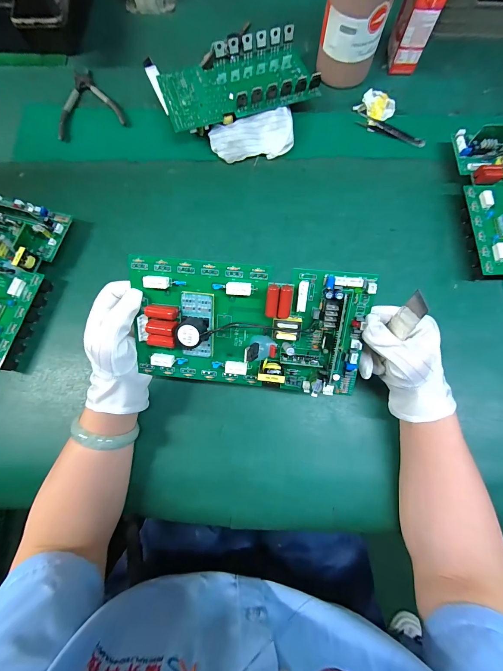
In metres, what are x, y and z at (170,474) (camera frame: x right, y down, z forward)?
(-0.099, 0.171, 0.353)

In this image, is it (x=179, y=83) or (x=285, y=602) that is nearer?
(x=285, y=602)

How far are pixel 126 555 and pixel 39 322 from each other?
0.378 meters

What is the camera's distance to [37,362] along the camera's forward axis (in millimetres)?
391

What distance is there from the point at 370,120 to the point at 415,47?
0.406ft

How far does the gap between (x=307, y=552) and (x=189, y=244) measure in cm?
47.7

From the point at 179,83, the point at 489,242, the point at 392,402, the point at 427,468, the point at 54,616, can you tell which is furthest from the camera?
the point at 179,83

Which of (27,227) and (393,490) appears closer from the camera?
(393,490)

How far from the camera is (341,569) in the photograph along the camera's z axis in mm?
393

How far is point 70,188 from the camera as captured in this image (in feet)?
1.462

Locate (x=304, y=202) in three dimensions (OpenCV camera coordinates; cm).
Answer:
(8.2, -20.2, 43.7)

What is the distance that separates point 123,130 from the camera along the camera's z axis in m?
0.470

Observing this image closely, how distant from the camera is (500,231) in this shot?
1.245ft

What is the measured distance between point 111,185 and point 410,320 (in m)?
0.473

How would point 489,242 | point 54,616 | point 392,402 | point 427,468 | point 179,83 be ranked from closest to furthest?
point 54,616 → point 427,468 → point 392,402 → point 489,242 → point 179,83

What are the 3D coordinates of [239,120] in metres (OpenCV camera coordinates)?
(-0.019, -0.330, 0.442)

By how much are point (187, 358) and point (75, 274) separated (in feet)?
0.819

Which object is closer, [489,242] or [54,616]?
[54,616]

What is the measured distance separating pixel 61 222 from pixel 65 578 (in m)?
0.410

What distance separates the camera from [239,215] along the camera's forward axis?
1.419 ft

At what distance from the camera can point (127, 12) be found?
20.78 inches

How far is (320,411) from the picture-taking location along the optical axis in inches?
14.67

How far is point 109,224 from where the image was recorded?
0.439 meters
